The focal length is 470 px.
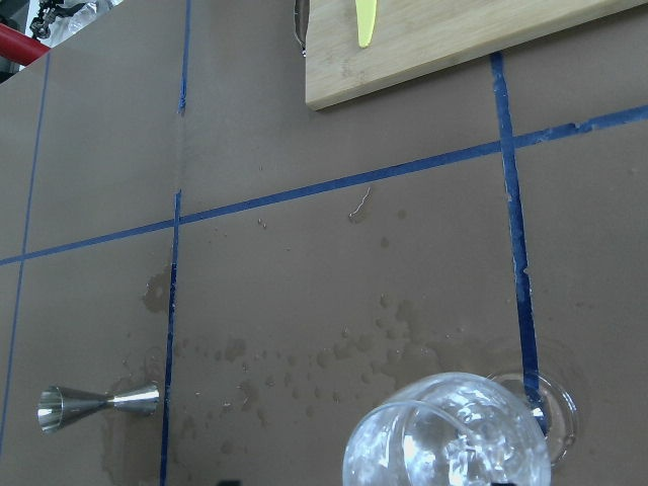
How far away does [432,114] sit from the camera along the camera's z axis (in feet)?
1.369

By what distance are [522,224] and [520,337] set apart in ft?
0.281

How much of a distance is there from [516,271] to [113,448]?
0.523m

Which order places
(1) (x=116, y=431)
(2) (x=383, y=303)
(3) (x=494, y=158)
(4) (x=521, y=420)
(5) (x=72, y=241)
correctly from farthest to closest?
(5) (x=72, y=241) → (1) (x=116, y=431) → (2) (x=383, y=303) → (3) (x=494, y=158) → (4) (x=521, y=420)

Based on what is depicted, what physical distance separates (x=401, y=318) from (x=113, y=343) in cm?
41.5

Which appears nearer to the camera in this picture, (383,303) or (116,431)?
(383,303)

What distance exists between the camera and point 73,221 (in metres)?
0.733

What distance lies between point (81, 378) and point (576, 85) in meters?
0.678

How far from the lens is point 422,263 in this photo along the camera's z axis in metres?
0.398

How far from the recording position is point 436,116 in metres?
0.415

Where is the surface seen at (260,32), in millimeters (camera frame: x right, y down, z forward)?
(-78, -251, 564)

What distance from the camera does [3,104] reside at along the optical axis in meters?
0.975

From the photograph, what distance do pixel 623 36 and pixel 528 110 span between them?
8.0cm

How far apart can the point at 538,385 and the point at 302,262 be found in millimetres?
236

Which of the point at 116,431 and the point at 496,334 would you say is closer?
the point at 496,334

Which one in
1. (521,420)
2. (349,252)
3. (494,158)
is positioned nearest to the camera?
(521,420)

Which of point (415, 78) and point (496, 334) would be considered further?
point (415, 78)

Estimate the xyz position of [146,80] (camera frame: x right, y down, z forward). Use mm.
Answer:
(-262, -236, 685)

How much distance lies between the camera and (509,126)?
0.377m

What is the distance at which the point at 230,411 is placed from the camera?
0.487m

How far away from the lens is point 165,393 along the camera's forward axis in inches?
21.55

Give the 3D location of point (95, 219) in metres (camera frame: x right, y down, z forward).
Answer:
(-0.342, -0.033, 0.698)

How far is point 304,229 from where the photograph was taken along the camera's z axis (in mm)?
476
